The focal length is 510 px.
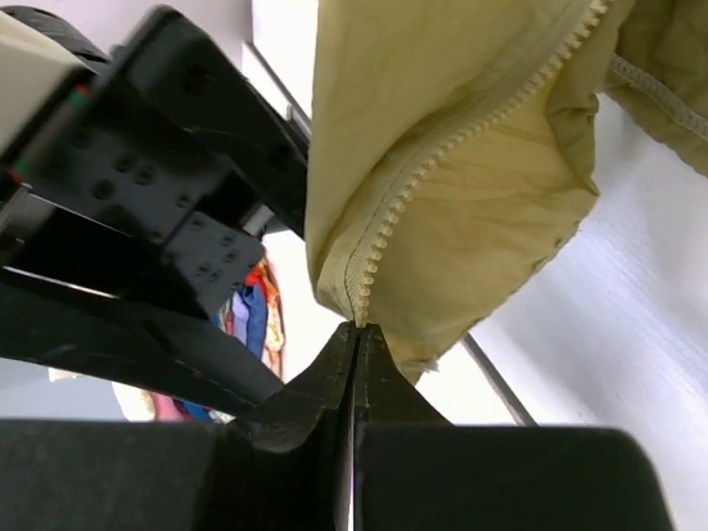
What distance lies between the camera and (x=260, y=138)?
15.1cm

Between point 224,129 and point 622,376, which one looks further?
point 622,376

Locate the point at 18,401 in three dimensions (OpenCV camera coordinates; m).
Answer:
(-1.539, 0.626, 2.370)

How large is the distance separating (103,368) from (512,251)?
14.0cm

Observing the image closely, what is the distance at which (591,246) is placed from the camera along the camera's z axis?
20.9 cm

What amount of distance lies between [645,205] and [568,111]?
45 millimetres

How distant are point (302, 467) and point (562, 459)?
2.3 cm

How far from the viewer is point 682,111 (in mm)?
161

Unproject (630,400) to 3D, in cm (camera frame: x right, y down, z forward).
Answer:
(11.6, 5.7, 20.5)

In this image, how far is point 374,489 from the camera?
0.031 metres

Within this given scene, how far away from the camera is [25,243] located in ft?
0.505

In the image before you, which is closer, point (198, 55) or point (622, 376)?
point (198, 55)

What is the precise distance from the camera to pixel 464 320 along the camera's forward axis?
17.2 centimetres

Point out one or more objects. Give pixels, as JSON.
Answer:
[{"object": "zipper teeth", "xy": [470, 133]}]

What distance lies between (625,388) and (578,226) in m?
0.072

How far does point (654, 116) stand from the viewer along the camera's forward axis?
0.171 meters

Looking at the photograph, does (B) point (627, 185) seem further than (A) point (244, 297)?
No

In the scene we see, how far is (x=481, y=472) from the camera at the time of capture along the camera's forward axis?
0.102 feet
